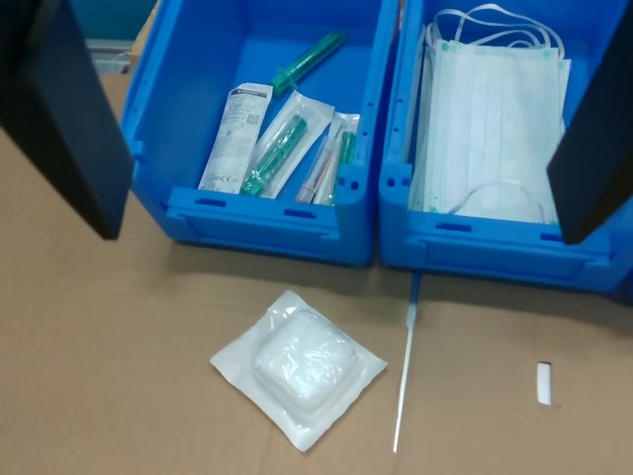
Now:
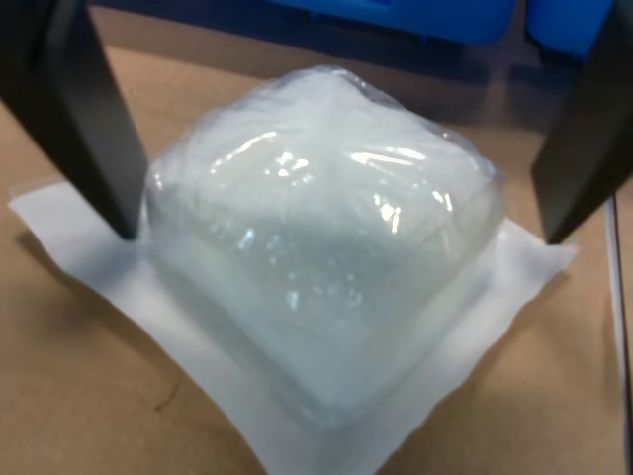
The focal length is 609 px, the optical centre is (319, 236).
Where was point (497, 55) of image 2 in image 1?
[375, 248]
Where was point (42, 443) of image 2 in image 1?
[238, 441]
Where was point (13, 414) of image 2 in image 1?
[228, 434]
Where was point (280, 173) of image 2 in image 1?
[289, 363]
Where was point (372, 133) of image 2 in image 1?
[314, 341]
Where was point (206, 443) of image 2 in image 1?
[280, 436]
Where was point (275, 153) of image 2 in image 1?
[286, 355]
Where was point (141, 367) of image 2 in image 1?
[259, 416]
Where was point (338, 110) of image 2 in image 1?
[303, 333]
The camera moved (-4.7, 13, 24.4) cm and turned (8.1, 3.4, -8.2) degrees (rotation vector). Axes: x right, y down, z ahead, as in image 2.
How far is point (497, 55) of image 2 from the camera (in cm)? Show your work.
In image 1: (375, 248)
Lens distortion: small
Without the rotation = (375, 248) rotated by (-8.1, -3.4, 8.2) degrees = (331, 340)
Parallax in y = 340 − 55 = 285 px
Pixels from centre = 340 − 236 = 104 px
Depth = (focal length × move down − pixels from centre × move ahead) / parallax = (609 × 13 − 104 × 24.4) / 285 = (7917 − 2537.6) / 285 = 5379.4 / 285 = 18.9 cm
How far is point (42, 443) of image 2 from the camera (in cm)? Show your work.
In image 1: (238, 441)
Lens distortion: small
Without the rotation = (238, 441) rotated by (-8.1, -3.4, 8.2) degrees = (158, 527)
Parallax in x = 158 − 42 = 116 px
Pixels from centre = 158 − 319 = -161 px
Depth = (focal length × move right − pixels from centre × move ahead) / parallax = (609 × (-4.7) − (-161) × 24.4) / 116 = (-2862.3 − (-3928.4)) / 116 = 1066.1 / 116 = 9.2 cm
